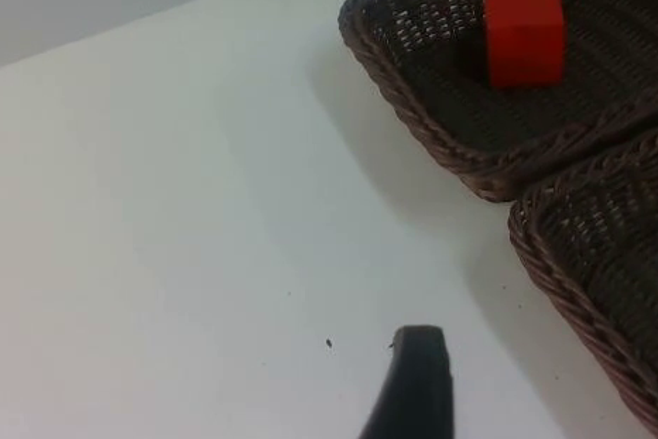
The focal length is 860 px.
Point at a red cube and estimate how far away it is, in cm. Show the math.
Location: (523, 14)
Endpoints: (486, 37), (563, 32)
Span in pixels = sqrt((563 - 486)^2 + (37 - 32)^2) = 77 px
Real span: about 4.9 cm
Depth = focal length * real span / span in pixels = 860 * 4.9 / 77 = 54.7 cm
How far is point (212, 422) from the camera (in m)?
0.472
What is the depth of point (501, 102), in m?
0.585
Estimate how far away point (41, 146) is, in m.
0.625
